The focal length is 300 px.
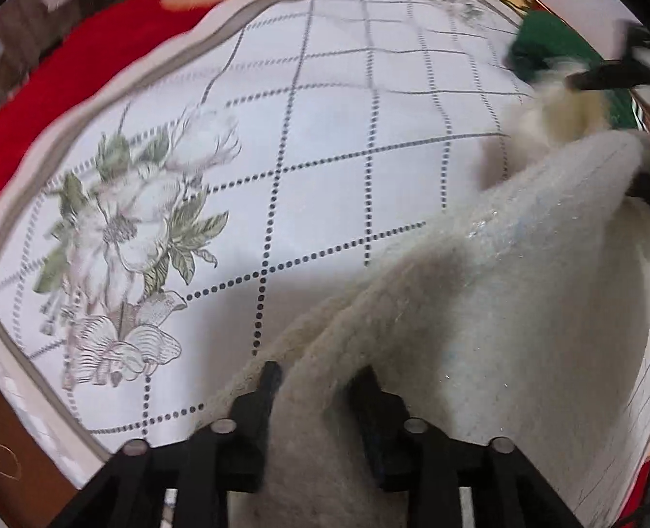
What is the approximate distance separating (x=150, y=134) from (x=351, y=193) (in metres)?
0.134

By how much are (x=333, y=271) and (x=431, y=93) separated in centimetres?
18.3

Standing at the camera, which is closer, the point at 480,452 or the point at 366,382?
the point at 480,452

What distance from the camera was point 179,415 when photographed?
4.89 inches

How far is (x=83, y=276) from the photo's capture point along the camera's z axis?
0.129 metres

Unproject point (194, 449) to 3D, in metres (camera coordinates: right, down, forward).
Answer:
(-0.035, 0.049, 0.062)

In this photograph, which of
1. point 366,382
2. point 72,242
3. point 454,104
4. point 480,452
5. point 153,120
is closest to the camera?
point 480,452

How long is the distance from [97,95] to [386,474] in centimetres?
28.4

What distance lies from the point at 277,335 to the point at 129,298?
84 mm

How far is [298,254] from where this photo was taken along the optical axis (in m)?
0.155

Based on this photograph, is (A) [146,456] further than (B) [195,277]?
No

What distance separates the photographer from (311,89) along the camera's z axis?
18.9 centimetres

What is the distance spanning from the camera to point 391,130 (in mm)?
189

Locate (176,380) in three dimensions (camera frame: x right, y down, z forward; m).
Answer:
(-0.075, 0.057, 0.128)

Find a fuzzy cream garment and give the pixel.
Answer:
[528,313]

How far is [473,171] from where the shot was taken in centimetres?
19.5

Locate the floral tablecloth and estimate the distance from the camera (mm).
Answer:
(262, 168), 164 mm

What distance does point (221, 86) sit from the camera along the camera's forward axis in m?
0.175

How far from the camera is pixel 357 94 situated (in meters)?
0.195
